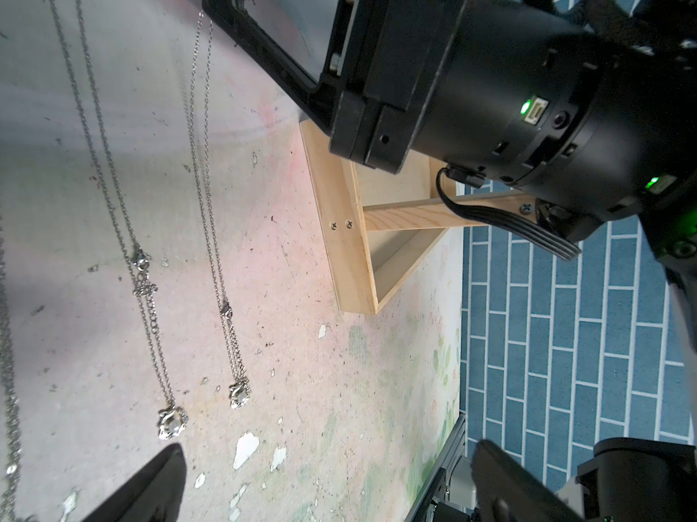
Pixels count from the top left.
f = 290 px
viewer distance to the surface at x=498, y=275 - 0.71 m
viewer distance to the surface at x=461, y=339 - 0.76 m
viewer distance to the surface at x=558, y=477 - 0.65 m
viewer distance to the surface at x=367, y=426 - 0.32 m
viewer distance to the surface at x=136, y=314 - 0.13 m
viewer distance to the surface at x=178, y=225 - 0.15 m
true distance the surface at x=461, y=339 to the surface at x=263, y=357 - 0.67 m
